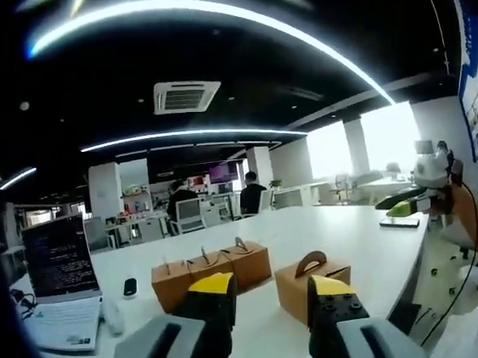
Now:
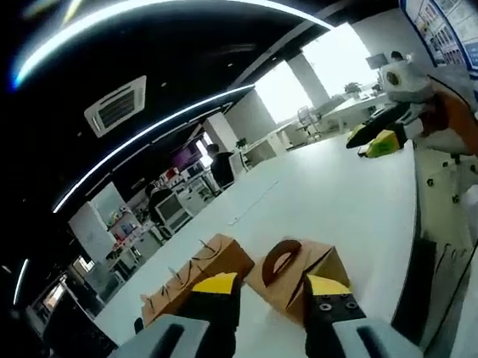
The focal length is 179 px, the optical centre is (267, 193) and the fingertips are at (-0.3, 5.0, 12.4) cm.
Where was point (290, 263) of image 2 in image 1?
[317, 269]
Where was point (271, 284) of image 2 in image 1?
[298, 278]
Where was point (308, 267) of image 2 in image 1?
[327, 274]
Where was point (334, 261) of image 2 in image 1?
[346, 276]
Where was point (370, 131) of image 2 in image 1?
[396, 200]
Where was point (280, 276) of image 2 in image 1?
[306, 275]
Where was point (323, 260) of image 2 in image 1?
[340, 273]
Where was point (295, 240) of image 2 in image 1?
[324, 254]
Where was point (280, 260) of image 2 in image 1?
[310, 264]
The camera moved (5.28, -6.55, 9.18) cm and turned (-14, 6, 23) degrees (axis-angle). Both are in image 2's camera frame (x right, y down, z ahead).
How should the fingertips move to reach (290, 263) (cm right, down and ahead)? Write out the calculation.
Match in image 1: (317, 269)
Lens distortion: small
Without the rotation = (317, 269) rotated by (14, -6, -23) degrees = (311, 202)
Shift in y = 202 − 263 = -61 px
Pixels from centre = 202 − 193 = 9 px
Depth = (focal length × move down − pixels from centre × move ahead) ÷ shift = (179 × (-6.55) − 9 × 9.18) ÷ (-61) = (-1172.45 − 82.62) ÷ (-61) = -1255.07 ÷ (-61) = 20.6 cm
Right of the camera ≈ 2.9 cm
Down from the camera ≈ 8.4 cm
From the fingertips = (right, down, depth) − fingertips = (2.9, 8.4, 20.6) − (-0.3, 5.0, 12.4) = (3.2, 3.4, 8.2) cm
Would the fingertips close on that exact spot? no
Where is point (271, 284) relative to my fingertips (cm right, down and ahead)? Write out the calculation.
Match in image 1: (298, 278)
Lens distortion: small
Without the rotation = (298, 278) rotated by (14, -6, -23) degrees = (298, 216)
Shift in y = 216 − 284 = -68 px
Pixels from centre = 216 − 193 = 23 px
Depth = (focal length × move down − pixels from centre × move ahead) ÷ shift = (179 × (-6.55) − 23 × 9.18) ÷ (-68) = (-1172.45 − 211.14) ÷ (-68) = -1383.59 ÷ (-68) = 20.3 cm
Right of the camera ≈ 0.5 cm
Down from the camera ≈ 11.3 cm
From the fingertips = (right, down, depth) − fingertips = (0.5, 11.3, 20.3) − (-0.3, 5.0, 12.4) = (0.8, 6.3, 7.9) cm
Would the fingertips close on that exact spot? no
